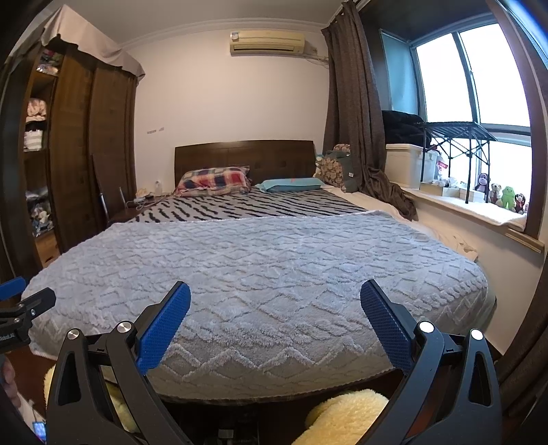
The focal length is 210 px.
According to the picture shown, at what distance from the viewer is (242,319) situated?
1.131ft

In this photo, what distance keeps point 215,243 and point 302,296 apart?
0.40 m

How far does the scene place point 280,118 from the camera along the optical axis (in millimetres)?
2056

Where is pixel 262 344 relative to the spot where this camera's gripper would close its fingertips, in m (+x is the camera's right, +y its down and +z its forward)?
(-0.019, 0.160, 0.181)

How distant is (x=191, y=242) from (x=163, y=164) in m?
1.76

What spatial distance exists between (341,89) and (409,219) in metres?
1.46

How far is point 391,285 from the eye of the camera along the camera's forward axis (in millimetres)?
415

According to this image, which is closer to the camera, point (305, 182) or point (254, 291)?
point (254, 291)

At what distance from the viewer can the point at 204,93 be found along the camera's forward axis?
6.139ft

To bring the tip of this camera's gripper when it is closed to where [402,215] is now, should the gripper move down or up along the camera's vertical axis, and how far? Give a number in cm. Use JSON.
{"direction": "up", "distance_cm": 10.1}

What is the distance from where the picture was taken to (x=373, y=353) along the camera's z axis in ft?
1.01

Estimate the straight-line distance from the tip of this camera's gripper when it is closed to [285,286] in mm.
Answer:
323

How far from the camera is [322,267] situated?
51.9cm

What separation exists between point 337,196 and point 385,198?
1.280 feet

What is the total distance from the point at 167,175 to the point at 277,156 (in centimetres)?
121.1

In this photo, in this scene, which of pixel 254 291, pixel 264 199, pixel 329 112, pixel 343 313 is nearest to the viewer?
pixel 343 313

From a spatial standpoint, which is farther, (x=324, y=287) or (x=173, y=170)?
(x=173, y=170)

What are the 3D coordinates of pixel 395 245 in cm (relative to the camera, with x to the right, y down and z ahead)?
(41.3, 6.9, 62.7)

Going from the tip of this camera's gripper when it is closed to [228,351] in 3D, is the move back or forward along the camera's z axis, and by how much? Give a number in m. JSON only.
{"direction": "forward", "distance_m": 0.170}

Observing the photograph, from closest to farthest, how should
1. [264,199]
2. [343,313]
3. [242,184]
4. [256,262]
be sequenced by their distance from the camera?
[343,313], [256,262], [264,199], [242,184]

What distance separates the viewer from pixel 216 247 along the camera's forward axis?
66.6 centimetres

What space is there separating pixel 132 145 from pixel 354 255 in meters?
2.46

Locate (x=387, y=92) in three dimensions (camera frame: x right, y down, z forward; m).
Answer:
(1.066, -1.250, 1.480)

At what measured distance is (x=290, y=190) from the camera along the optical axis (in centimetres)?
178.7

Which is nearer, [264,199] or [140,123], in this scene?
[264,199]

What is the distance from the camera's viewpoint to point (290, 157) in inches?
83.94

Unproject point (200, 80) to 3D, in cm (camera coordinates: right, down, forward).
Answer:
(-80.1, -157.9, 181.5)
